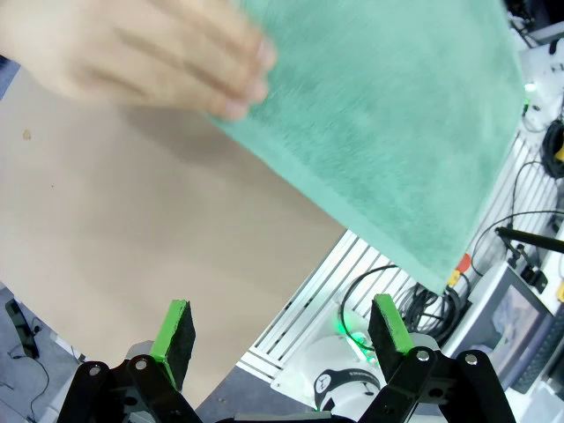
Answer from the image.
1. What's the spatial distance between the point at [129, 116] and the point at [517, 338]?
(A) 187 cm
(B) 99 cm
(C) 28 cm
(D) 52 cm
B
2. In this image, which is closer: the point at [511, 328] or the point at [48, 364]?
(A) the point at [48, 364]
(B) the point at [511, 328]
B
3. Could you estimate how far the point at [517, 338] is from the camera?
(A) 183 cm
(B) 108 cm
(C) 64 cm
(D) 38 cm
C
